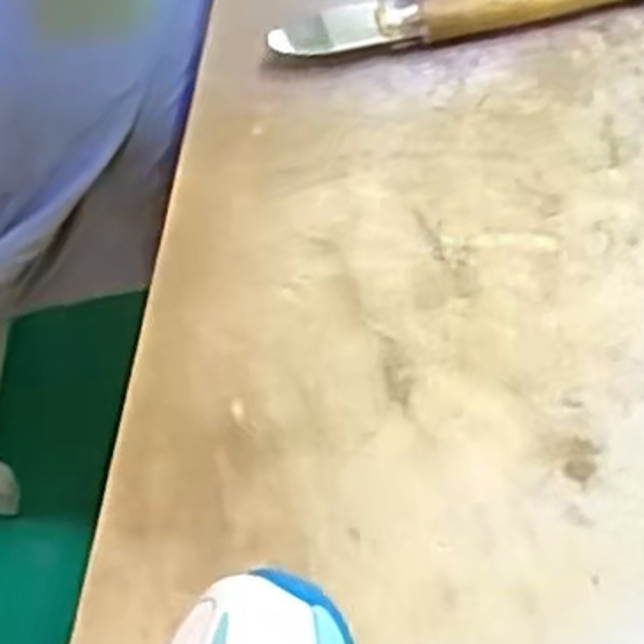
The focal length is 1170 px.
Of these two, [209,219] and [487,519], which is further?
[209,219]

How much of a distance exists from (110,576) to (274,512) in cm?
5.8

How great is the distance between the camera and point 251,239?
0.44 meters

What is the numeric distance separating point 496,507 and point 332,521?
55 mm

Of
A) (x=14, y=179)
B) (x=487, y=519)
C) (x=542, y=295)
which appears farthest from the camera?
(x=14, y=179)

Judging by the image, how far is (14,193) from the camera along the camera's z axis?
2.280 ft

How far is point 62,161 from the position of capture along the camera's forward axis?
69.0cm

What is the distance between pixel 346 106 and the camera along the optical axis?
0.47 m

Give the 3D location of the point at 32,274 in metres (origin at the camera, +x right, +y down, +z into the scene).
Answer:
(-0.181, -0.029, 0.740)

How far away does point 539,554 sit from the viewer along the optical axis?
0.38 metres

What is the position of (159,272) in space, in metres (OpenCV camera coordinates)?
(-0.059, -0.018, 0.433)

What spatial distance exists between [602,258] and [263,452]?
145 mm

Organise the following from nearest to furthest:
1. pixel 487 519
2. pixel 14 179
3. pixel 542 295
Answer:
1. pixel 487 519
2. pixel 542 295
3. pixel 14 179

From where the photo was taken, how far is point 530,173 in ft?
1.49

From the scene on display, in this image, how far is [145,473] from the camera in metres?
0.39

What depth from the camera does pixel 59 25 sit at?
0.69 meters

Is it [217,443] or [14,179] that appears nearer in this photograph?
[217,443]

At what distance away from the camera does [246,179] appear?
455 millimetres

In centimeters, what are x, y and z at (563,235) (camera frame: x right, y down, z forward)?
(8.9, -3.1, 44.1)

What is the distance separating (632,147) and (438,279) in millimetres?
96

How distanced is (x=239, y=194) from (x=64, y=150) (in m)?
0.27

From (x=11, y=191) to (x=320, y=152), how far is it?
297mm
